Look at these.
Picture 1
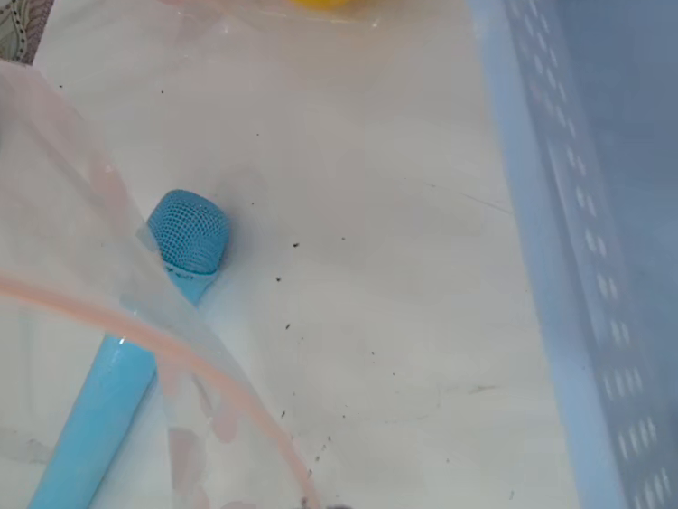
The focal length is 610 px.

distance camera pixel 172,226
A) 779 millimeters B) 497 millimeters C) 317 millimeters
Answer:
C)
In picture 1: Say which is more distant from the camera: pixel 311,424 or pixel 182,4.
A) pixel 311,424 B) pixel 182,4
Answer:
B)
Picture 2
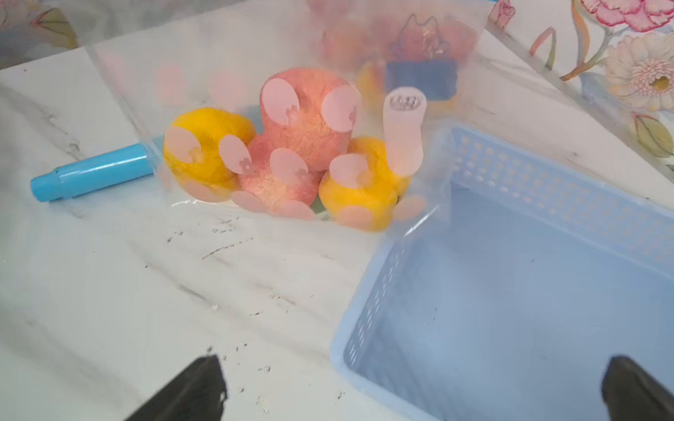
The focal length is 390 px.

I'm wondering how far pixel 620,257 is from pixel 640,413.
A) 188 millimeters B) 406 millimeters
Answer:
B)
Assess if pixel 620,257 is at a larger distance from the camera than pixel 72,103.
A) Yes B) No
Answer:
B)
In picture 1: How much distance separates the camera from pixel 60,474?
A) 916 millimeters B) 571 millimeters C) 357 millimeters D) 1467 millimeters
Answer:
C)
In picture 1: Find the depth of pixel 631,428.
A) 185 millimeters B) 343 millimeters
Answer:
A)
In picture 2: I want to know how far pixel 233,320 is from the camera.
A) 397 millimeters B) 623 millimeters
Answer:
A)
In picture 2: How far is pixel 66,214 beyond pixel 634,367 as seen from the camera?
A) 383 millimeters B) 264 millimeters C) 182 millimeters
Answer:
A)
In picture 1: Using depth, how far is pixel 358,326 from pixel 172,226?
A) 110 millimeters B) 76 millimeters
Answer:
A)
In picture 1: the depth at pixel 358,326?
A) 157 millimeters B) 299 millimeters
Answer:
B)
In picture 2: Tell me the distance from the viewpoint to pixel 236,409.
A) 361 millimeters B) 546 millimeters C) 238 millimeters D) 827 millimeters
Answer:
A)
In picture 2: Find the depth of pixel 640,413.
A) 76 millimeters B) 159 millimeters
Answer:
A)
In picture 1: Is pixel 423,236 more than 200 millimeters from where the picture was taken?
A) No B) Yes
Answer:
B)
